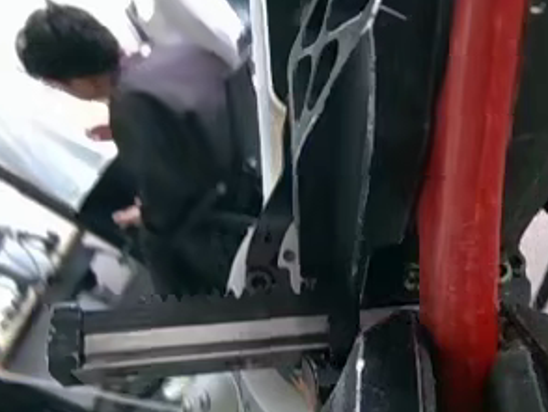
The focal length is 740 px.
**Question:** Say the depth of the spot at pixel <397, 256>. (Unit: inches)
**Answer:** 4

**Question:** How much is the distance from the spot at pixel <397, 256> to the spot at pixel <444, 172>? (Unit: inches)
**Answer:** 1

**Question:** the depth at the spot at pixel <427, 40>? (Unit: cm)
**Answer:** 8

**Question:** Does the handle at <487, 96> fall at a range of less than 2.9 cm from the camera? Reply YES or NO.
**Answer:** NO

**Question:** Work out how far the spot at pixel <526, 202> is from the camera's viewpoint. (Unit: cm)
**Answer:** 8

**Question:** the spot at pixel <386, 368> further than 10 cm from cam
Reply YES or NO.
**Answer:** NO

